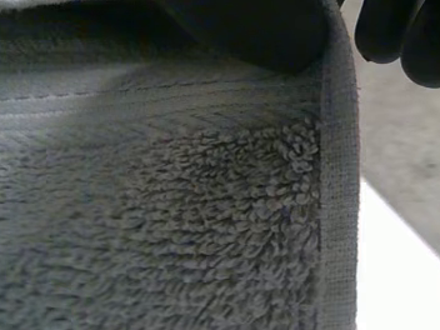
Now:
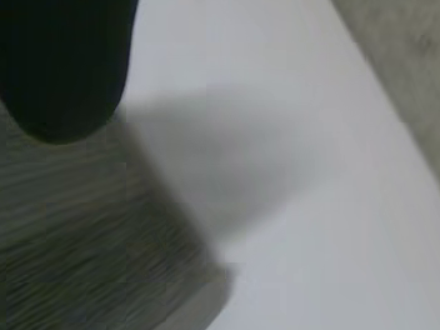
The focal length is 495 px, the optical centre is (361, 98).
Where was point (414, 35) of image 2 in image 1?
[415, 162]
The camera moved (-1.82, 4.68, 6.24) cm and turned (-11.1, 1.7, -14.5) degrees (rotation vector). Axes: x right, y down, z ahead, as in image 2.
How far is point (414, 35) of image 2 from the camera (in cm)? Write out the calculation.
Match in image 1: (415, 162)
Lens distortion: small
Corrected for the turn = (415, 162) rotated by (11.1, -1.7, 14.5) degrees = (394, 76)
Disparity in y = 76 - 35 = 41 px
Pixels from centre = 76 - 98 = -22 px
Depth = (focal length · move down - pixels from centre · move ahead) / disparity = (495 · 4.68 - (-22) · 6.24) / 41 = (2316.6 - (-137.28)) / 41 = 2453.88 / 41 = 59.9 cm
